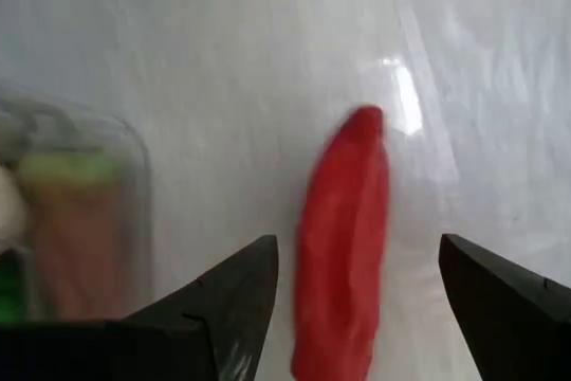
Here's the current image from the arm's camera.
Q1. How far is it from the fingertips to the red chili? Give it in centimetres.
A1. about 2.6 cm

